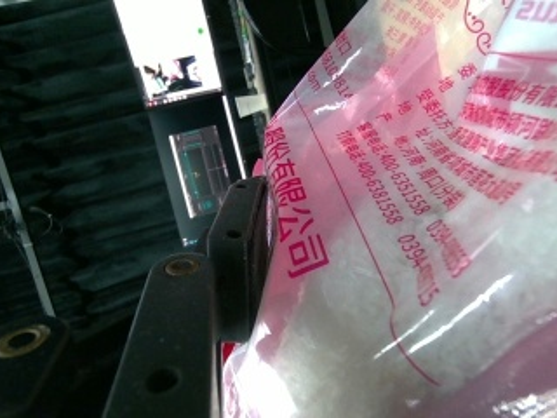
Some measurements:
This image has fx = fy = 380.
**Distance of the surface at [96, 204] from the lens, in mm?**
1958 millimetres

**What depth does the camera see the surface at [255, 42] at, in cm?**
109.5 centimetres

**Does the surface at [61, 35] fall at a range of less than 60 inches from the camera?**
no

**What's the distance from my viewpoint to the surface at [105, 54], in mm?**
1820 millimetres

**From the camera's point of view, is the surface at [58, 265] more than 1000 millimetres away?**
yes

